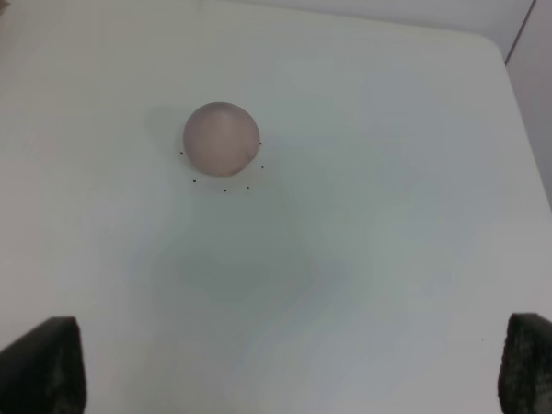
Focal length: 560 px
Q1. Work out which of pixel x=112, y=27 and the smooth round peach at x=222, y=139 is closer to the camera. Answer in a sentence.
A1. The smooth round peach at x=222, y=139 is nearer.

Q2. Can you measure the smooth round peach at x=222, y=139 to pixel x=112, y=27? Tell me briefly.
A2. About 26.5 cm, straight-line.

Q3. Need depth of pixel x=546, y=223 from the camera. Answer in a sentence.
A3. The camera is 51.6 cm from pixel x=546, y=223.

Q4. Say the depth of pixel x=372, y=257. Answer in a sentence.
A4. I'd say 46.4 cm.

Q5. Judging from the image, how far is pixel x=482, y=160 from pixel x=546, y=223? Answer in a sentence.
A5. It comes to 8.6 cm.

